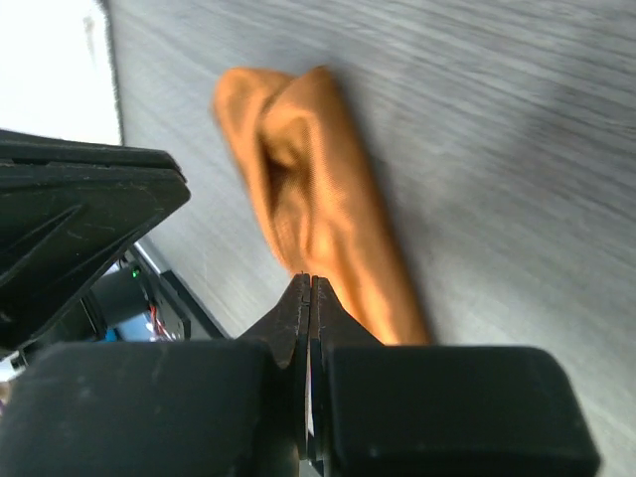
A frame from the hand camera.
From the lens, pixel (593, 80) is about 100 millimeters away.
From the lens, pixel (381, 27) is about 139 millimeters away.
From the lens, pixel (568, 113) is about 106 millimeters away.
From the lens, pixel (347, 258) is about 169 millimeters away.
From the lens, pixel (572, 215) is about 114 millimeters away.
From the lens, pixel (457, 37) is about 121 millimeters away.
